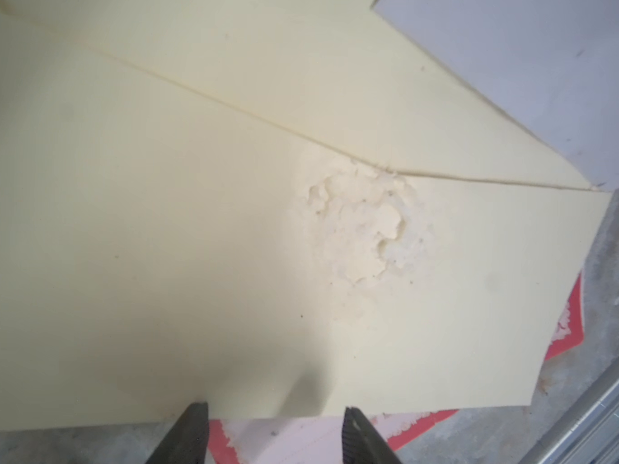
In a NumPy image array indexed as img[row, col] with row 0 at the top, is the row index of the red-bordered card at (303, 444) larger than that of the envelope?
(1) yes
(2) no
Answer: 1
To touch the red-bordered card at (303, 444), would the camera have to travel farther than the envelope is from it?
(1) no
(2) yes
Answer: 2
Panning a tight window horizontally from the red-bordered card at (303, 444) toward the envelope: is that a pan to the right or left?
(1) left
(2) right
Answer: 1
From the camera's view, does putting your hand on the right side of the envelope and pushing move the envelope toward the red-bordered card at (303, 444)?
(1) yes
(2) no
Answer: 2
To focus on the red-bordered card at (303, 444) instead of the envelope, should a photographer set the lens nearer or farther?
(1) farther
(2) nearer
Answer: 1
